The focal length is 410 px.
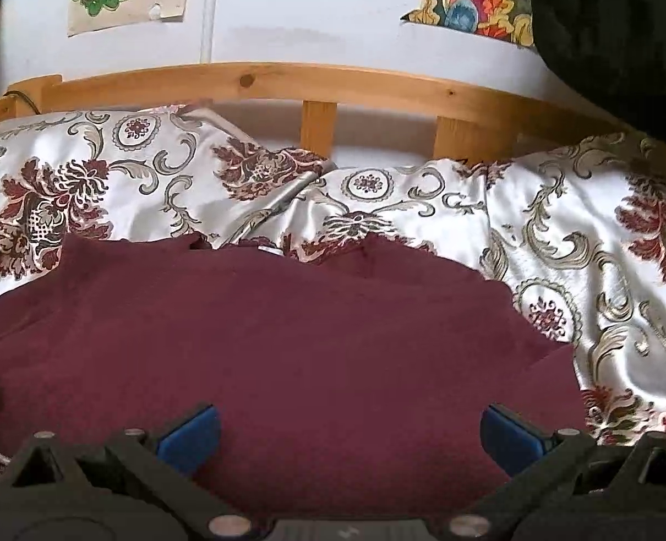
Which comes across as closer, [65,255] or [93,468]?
[93,468]

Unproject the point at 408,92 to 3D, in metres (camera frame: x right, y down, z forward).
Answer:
(0.102, -0.250, 0.523)

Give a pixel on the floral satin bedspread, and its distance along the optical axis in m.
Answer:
(621, 269), 0.308 m

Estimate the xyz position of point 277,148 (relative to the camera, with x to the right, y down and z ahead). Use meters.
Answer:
(-0.084, -0.184, 0.589)

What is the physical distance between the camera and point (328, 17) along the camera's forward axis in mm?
545

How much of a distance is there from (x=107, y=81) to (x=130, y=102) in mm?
68

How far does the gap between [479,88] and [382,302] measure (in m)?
0.383

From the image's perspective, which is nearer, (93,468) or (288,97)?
(93,468)

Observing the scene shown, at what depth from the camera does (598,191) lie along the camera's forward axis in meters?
0.379

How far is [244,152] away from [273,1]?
0.862ft

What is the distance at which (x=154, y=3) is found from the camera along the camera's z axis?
53.8 cm

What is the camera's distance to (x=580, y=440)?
7.5cm

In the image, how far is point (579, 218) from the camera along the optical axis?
0.367 meters

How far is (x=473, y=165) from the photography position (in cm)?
52.9

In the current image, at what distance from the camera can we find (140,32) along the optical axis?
0.563 metres

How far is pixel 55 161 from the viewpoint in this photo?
0.408 metres

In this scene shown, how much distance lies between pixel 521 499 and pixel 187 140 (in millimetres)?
568

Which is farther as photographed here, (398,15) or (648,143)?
(398,15)
